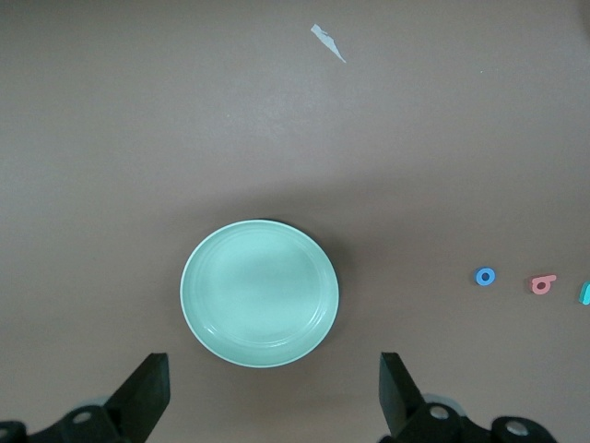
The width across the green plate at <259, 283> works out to 19.8 cm.
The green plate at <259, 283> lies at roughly 46.9 cm from the camera.
